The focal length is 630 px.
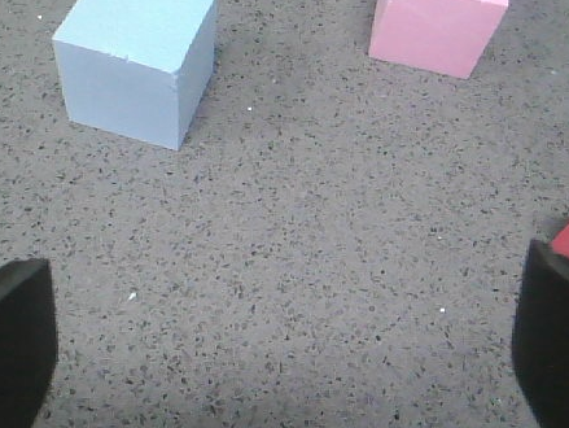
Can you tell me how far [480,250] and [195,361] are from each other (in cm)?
14.9

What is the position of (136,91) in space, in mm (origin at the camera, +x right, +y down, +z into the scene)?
(-70, -58, 295)

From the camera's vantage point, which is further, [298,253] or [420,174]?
[420,174]

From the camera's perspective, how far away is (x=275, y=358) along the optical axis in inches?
11.10

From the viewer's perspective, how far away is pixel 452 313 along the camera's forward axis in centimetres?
30.4

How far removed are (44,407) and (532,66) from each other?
330 millimetres

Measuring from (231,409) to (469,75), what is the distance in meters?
0.24

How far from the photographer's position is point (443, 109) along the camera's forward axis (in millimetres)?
367

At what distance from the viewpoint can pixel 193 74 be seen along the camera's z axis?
0.31 meters

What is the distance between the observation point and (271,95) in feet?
1.17

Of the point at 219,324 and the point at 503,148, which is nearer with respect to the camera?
the point at 219,324

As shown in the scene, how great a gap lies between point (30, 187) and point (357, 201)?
0.527 feet

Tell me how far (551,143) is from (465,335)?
13.5 cm

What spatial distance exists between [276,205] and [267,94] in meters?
0.07

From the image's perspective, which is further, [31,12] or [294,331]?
[31,12]

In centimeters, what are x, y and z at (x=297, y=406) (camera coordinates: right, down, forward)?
(0.5, 7.9, 27.4)

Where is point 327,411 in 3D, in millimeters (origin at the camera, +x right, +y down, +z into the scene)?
(18, 81, 274)

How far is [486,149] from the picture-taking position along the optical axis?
356mm

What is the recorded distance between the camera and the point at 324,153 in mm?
340

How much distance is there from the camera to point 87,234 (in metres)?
0.30

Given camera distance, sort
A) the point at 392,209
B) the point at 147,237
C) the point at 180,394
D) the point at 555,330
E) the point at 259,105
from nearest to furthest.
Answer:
the point at 555,330, the point at 180,394, the point at 147,237, the point at 392,209, the point at 259,105

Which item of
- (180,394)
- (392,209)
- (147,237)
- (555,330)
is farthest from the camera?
(392,209)

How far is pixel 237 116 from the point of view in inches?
13.60
